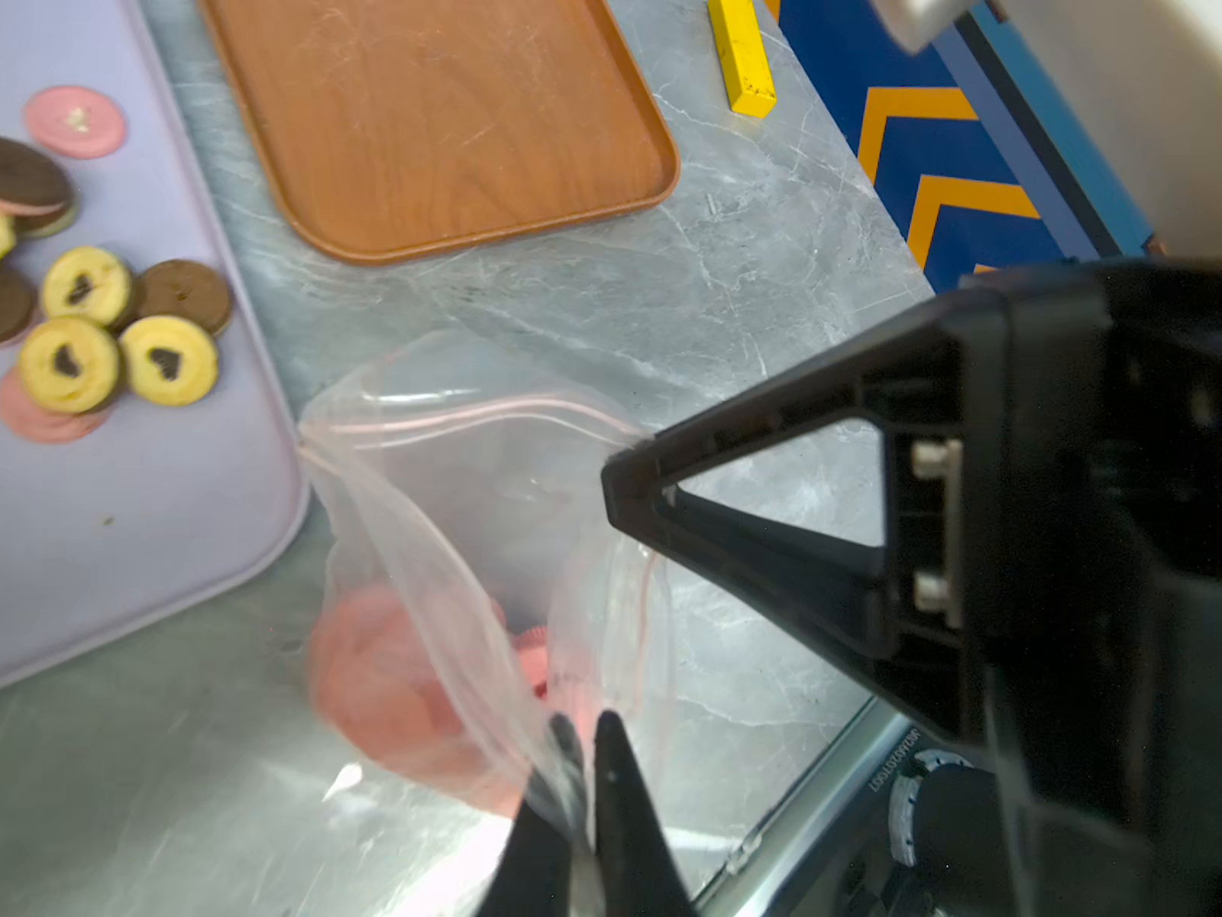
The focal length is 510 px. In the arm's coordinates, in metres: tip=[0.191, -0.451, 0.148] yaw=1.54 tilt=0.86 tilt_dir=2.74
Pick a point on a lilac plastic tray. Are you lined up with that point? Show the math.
Lilac plastic tray: at (36, 549)
Going straight down, the gripper lands at: (464, 680)
Offset right in the image ~ -0.145 m
Offset up in the image ~ 0.043 m
Image right, in the arm's axes = (cos(yaw), sin(yaw)) = (cos(1.54), sin(1.54)) = (0.031, 1.000)
Image up, in the arm's axes = (-sin(yaw), cos(yaw)) = (-1.000, 0.031)
Move = offset right * image right + offset up * image up = -0.145 * (0.031, 1.000) + 0.043 * (-1.000, 0.031) = (-0.047, -0.144) m
Target = tip + move = (0.191, -0.451) + (-0.047, -0.144) = (0.144, -0.595) m
Distance to move = sqrt((-0.047)**2 + (-0.144)**2) = 0.151 m
Lined up (within 0.02 m)? 0.151 >= 0.02, so no
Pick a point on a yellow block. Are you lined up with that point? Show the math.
Yellow block: at (744, 90)
Going straight down, the gripper lands at: (464, 680)
Offset right in the image ~ 0.157 m
Offset up in the image ~ 0.344 m
Image right, in the arm's axes = (cos(yaw), sin(yaw)) = (cos(1.54), sin(1.54)) = (0.031, 1.000)
Image up, in the arm's axes = (-sin(yaw), cos(yaw)) = (-1.000, 0.031)
Move = offset right * image right + offset up * image up = 0.157 * (0.031, 1.000) + 0.344 * (-1.000, 0.031) = (-0.339, 0.168) m
Target = tip + move = (0.191, -0.451) + (-0.339, 0.168) = (-0.148, -0.283) m
Distance to move = sqrt((-0.339)**2 + 0.168**2) = 0.378 m
Lined up (within 0.02 m)? 0.378 >= 0.02, so no
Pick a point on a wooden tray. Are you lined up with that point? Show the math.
Wooden tray: at (448, 125)
Going straight down, the gripper lands at: (464, 680)
Offset right in the image ~ -0.029 m
Offset up in the image ~ 0.254 m
Image right, in the arm's axes = (cos(yaw), sin(yaw)) = (cos(1.54), sin(1.54)) = (0.031, 1.000)
Image up, in the arm's axes = (-sin(yaw), cos(yaw)) = (-1.000, 0.031)
Move = offset right * image right + offset up * image up = -0.029 * (0.031, 1.000) + 0.254 * (-1.000, 0.031) = (-0.255, -0.021) m
Target = tip + move = (0.191, -0.451) + (-0.255, -0.021) = (-0.064, -0.472) m
Distance to move = sqrt((-0.255)**2 + (-0.021)**2) = 0.256 m
Lined up (within 0.02 m)? 0.256 >= 0.02, so no
